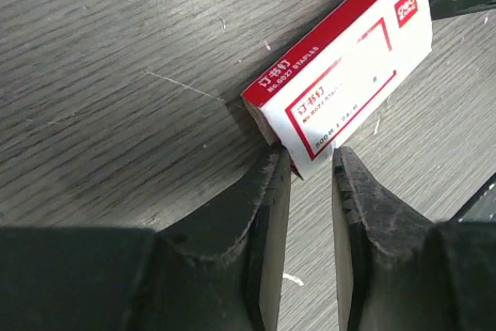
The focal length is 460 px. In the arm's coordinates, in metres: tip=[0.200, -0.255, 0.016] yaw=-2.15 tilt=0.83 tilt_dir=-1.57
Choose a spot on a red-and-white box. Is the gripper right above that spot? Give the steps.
Red-and-white box: at (315, 95)
Where the gripper would land: (305, 153)
Offset right in the picture ≈ -0.002 m
Offset up in the picture ≈ 0.024 m
Picture right, in the arm's axes = (cos(yaw), sin(yaw)) = (cos(-2.15), sin(-2.15)) = (-0.547, -0.837)
Picture up, in the arm's axes = (-sin(yaw), cos(yaw)) = (0.837, -0.547)
Move = offset right · picture right + offset up · picture up = -0.002 · (-0.547, -0.837) + 0.024 · (0.837, -0.547) = (0.021, -0.011) m
New position = tip + move = (0.200, -0.255) + (0.021, -0.011) = (0.221, -0.266) m
Distance to move = √(0.021² + (-0.011)²) = 0.024 m
Lined up (within 0.02 m)? 0.024 ≥ 0.02, so no
